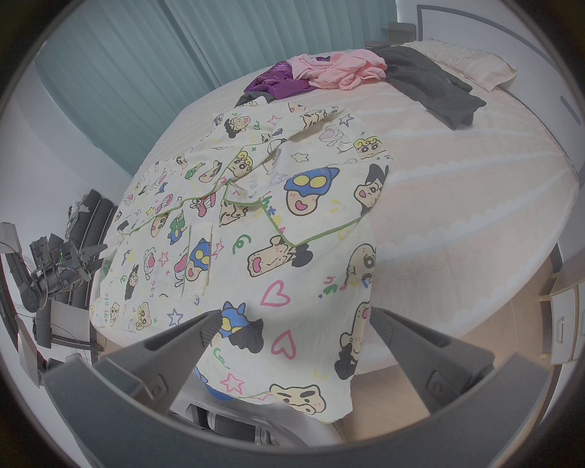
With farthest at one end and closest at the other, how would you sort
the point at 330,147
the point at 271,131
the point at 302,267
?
the point at 271,131, the point at 330,147, the point at 302,267

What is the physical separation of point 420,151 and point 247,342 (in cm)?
28.3

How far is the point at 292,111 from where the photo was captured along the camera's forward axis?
233 mm

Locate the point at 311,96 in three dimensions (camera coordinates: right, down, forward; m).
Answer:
(0.045, -0.316, 0.291)

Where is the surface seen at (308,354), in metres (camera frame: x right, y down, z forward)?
(0.012, 0.090, 0.100)

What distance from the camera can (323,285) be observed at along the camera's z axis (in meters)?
0.118

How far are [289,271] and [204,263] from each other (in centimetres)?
10.0

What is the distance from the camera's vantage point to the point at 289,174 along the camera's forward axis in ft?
0.593

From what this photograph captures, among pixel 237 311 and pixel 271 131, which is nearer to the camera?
pixel 237 311

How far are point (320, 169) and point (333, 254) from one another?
0.079m

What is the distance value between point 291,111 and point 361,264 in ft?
0.890

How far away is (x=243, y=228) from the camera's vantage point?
158 millimetres

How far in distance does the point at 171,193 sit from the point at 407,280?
1.252ft

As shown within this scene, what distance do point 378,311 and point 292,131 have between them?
0.235 metres

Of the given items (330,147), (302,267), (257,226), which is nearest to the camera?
(302,267)

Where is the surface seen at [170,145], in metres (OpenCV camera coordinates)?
(-0.450, -0.327, 0.446)

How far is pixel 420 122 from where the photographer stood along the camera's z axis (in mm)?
175

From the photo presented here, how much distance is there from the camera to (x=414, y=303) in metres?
0.098

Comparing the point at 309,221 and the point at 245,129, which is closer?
the point at 309,221

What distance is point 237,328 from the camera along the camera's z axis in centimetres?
11.7

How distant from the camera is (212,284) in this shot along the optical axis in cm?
14.4

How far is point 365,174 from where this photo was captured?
5.44 inches

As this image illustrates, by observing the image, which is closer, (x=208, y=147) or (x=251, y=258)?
(x=251, y=258)
